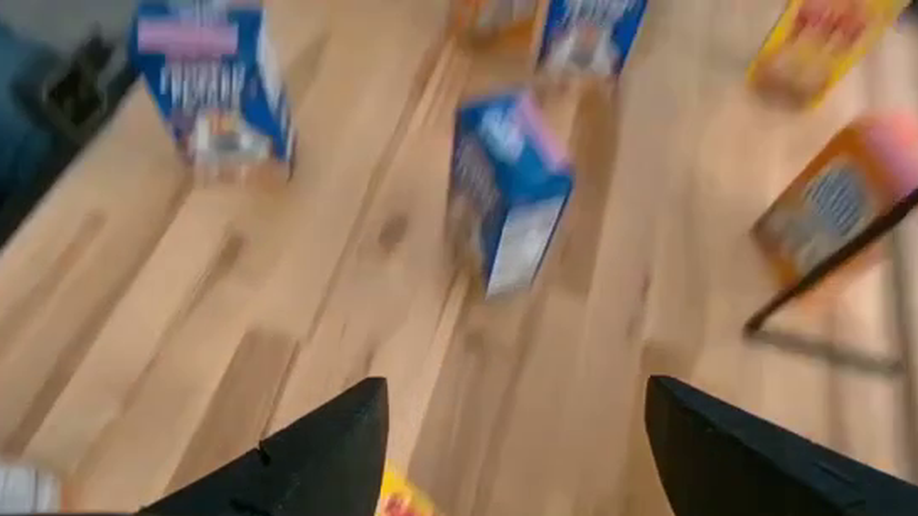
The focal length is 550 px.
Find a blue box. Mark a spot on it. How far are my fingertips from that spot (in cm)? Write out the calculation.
Where the fingertips would meet: at (525, 398), depth ≈ 10.9 cm
Blue box: at (590, 26), depth ≈ 43.5 cm
Ahead = object depth − fingertip depth = 43.5 − 10.9 = 32.6 cm
Right of the fingertips ≈ 8.4 cm
Down from the fingertips ≈ -24.1 cm
Distance = √(ahead² + right² + down²) = √(32.6² + 8.4² + (-24.1)²) = 41.4 cm
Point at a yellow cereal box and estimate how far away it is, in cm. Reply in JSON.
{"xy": [826, 32], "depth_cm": 46.1}
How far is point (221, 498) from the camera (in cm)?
6.1
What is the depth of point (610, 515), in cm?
33.6
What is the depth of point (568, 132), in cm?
47.6
